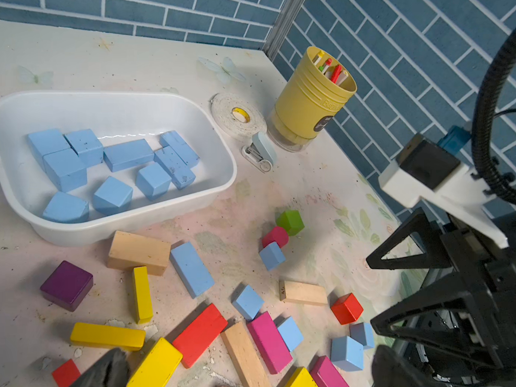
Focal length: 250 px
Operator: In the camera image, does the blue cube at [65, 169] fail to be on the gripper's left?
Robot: no
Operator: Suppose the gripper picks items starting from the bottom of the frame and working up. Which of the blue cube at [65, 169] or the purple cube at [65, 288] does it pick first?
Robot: the purple cube
